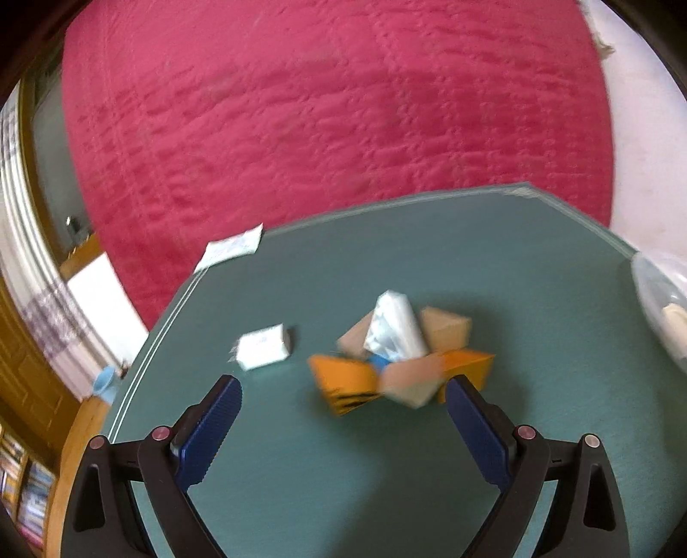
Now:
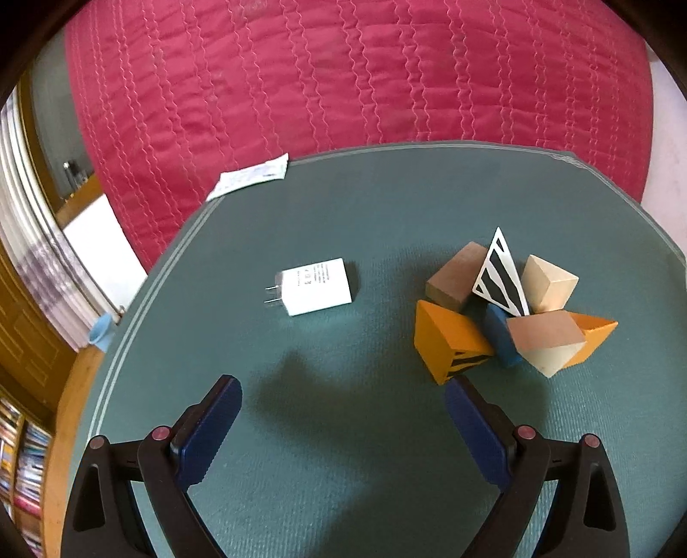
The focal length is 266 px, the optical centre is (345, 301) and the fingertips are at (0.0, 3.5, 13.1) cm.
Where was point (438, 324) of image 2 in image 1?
[324, 373]
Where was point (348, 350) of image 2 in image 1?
[282, 392]
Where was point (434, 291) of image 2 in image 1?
[341, 346]
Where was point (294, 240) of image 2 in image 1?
[258, 308]
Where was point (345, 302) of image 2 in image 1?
[284, 357]
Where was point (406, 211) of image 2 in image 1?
[346, 276]
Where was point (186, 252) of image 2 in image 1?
[178, 317]
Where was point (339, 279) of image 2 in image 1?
[277, 339]
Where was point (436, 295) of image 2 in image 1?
[342, 349]
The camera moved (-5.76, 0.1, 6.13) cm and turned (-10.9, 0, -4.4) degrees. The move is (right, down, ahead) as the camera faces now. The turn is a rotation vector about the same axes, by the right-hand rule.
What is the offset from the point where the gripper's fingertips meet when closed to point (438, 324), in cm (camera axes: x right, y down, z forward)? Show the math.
Match in image 1: (324, 373)
Lens distortion: small
With the camera's turn undone = (324, 373) rotated by (10.9, 0, 4.4) degrees = (321, 319)
Disparity in x = 321 - 438 = -117 px
Pixels from centre = 321 - 345 = -24 px
Depth = (focal length × move right - pixels from centre × move ahead) / disparity = (266 × (-5.76) - (-24) × 6.13) / (-117) = (-1532.16 - (-147.12)) / (-117) = -1385.04 / (-117) = 11.8 cm
Right of the camera ≈ 4.3 cm
Down from the camera ≈ 1.1 cm
From the fingertips = (right, down, depth) - fingertips = (4.3, 1.1, 11.8) - (0.0, 3.5, 13.1) = (4.3, -2.4, -1.3) cm
Between the fingers? no
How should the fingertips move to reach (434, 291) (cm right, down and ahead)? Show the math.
Match in image 1: (341, 346)
Lens distortion: small
With the camera's turn undone = (341, 346) rotated by (10.9, 0, 4.4) degrees = (340, 295)
Disparity in x = 340 - 434 = -94 px
Pixels from centre = 340 - 345 = -5 px
Depth = (focal length × move right - pixels from centre × move ahead) / disparity = (266 × (-5.76) - (-5) × 6.13) / (-94) = (-1532.16 - (-30.65)) / (-94) = -1501.51 / (-94) = 16.0 cm
Right of the camera = (x - centre x) × depth / focal length = (434 - 345) × 16.0 / 266 = 5.4 cm
Down from the camera = (y - centre y) × depth / focal length = (291 - 301) × 16.0 / 266 = -0.6 cm
From the fingertips = (right, down, depth) - fingertips = (5.4, -0.6, 16.0) - (0.0, 3.5, 13.1) = (5.4, -4.1, 2.9) cm
Between the fingers? no
